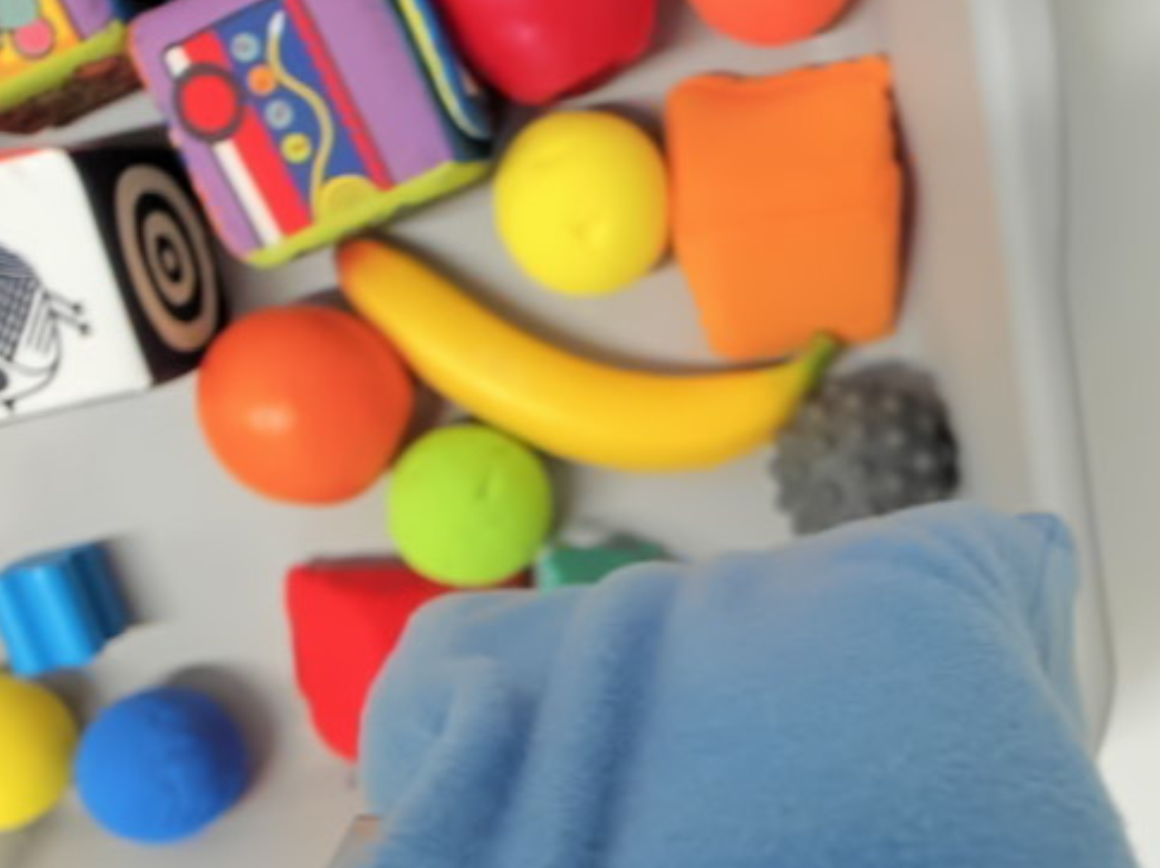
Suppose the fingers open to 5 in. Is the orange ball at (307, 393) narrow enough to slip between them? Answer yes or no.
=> Yes
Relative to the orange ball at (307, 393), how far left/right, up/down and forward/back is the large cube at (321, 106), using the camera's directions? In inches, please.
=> 0.7 in to the right; 3.1 in up; 1.6 in back
